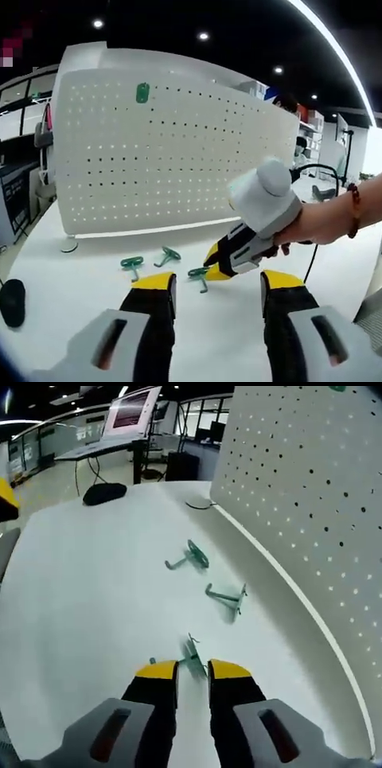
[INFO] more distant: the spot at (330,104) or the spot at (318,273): spot at (330,104)
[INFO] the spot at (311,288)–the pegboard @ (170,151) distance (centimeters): 40
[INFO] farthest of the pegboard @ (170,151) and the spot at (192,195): spot at (192,195)
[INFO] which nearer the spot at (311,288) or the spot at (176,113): spot at (311,288)
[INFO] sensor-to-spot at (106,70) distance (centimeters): 25
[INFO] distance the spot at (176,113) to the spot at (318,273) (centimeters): 46
